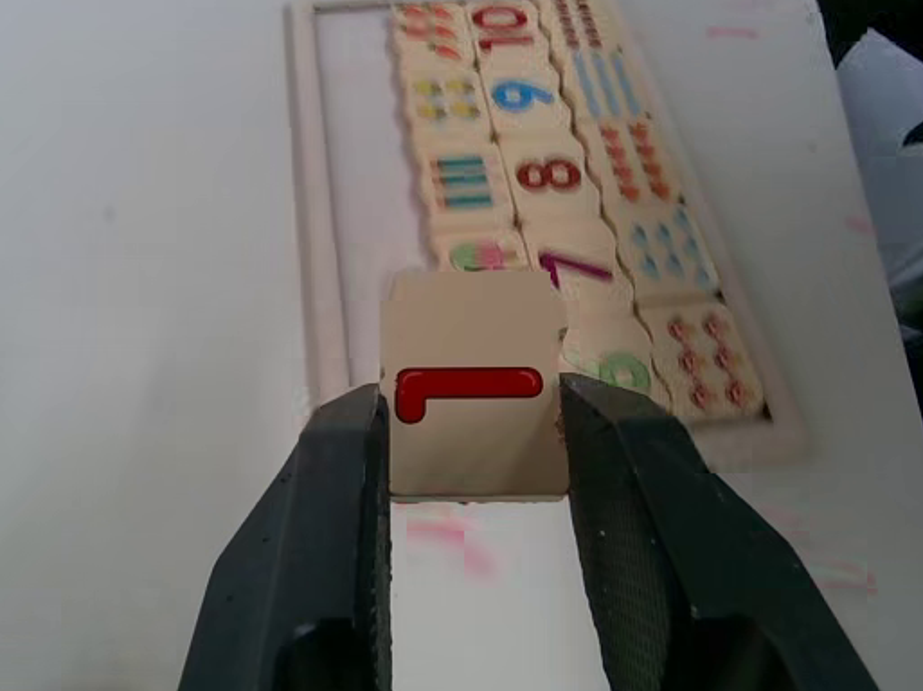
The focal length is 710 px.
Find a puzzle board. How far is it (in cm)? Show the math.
Pixel: (484, 130)
Opposite edges: (302, 247), (715, 221)
Apparent size = sqrt((715 - 302)^2 + (247 - 221)^2) = 414 px
Actual size ≈ 13.3 cm
Distance from the camera = focal length * actual size / apparent size = 710 * 13.3 / 414 = 22.8 cm
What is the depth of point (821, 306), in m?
0.217
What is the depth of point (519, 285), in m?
0.106
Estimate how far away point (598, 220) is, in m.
0.222
